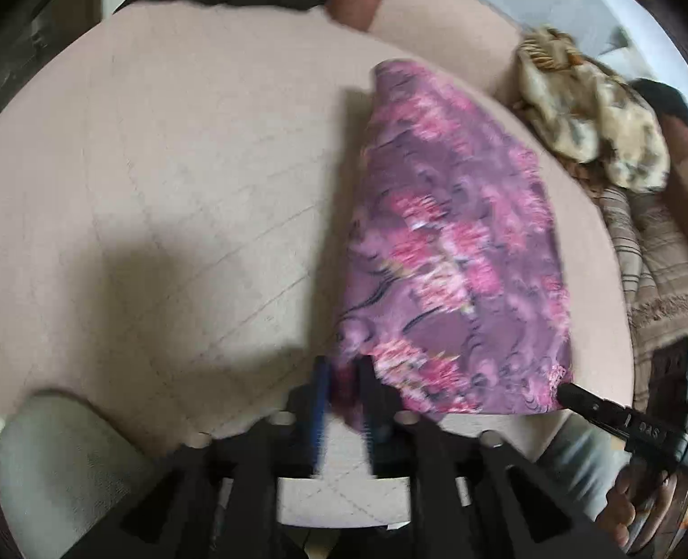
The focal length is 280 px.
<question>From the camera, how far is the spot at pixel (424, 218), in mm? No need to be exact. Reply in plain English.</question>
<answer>130 millimetres from the camera.</answer>
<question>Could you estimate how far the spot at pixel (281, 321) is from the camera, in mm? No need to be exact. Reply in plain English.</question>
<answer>142 millimetres, roughly.</answer>
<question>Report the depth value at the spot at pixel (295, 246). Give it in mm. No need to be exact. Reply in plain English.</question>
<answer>159 millimetres, roughly.</answer>
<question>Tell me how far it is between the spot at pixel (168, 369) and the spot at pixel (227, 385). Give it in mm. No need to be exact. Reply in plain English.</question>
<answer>roughly 33 millimetres</answer>
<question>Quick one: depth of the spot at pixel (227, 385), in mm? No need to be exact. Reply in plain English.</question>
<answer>I'd estimate 120 millimetres.</answer>
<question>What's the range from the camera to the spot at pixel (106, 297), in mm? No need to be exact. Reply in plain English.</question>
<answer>Roughly 113 millimetres.</answer>
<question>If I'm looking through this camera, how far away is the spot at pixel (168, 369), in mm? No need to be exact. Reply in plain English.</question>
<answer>I'd say 115 millimetres.</answer>
